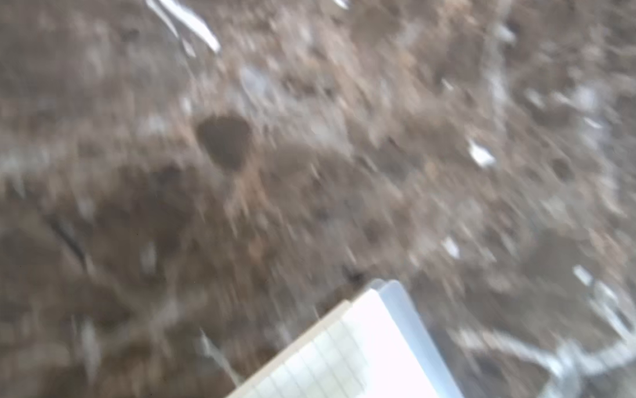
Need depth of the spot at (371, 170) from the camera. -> ~12.8 centimetres
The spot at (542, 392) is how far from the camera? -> ~14.2 centimetres
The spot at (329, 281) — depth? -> ~12.0 centimetres
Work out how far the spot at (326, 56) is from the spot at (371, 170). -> ~3.6 centimetres
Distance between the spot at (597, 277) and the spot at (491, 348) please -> ~5.2 centimetres
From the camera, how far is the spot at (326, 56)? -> ~12.6 centimetres
